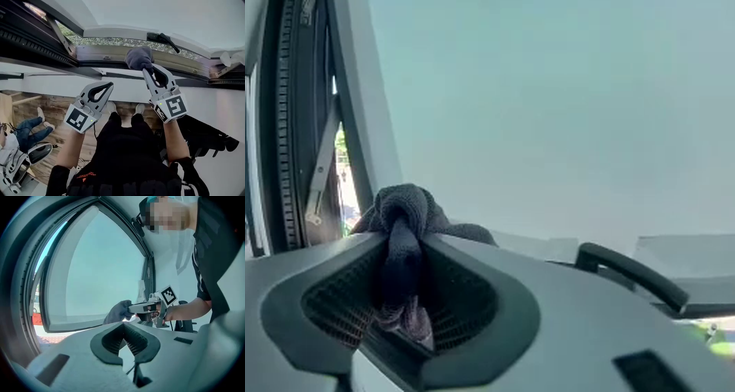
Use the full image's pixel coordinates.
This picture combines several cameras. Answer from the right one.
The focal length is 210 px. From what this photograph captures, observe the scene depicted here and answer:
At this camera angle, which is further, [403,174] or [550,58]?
[403,174]

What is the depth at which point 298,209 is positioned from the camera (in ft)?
0.879

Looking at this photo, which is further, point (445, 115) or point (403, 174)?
point (403, 174)

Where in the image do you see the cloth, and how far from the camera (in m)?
(401, 213), 0.101 m

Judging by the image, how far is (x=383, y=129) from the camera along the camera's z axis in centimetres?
33.3

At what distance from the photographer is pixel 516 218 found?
30.5 cm

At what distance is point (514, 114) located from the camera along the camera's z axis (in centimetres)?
24.8

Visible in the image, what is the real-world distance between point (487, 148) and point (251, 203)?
2.456m

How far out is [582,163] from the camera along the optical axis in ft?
0.801

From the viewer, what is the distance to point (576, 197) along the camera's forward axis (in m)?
0.262

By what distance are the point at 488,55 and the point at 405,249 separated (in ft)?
0.789

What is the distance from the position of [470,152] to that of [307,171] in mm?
297

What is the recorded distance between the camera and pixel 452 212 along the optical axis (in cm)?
34.4

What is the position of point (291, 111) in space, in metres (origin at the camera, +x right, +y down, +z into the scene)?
(-0.317, -0.124, 0.215)

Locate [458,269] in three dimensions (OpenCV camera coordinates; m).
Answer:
(-0.011, 0.029, 0.084)

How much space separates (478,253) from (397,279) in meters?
0.040

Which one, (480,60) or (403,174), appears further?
(403,174)

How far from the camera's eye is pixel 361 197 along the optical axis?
382 mm
